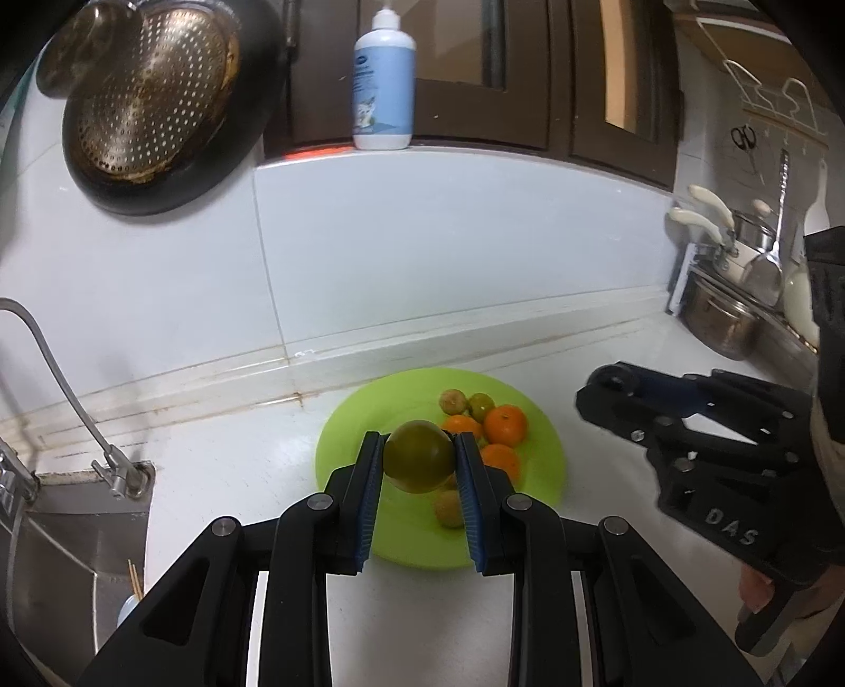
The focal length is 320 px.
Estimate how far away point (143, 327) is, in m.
0.25
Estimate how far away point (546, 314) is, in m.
0.42
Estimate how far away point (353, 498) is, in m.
0.09
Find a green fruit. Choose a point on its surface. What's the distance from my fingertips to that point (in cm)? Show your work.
Where the fingertips would meet: at (417, 442), depth ≈ 13.1 cm
Green fruit: at (418, 449), depth ≈ 11.3 cm
Forward = object depth − fingertip depth = 11.3 − 13.1 = -1.8 cm
Right of the fingertips ≈ 0.0 cm
Down from the fingertips ≈ -0.2 cm
Distance = √(forward² + right² + down²) = √((-1.8)² + 0.0² + (-0.2)²) = 1.8 cm
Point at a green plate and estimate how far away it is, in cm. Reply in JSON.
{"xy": [409, 535], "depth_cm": 21.4}
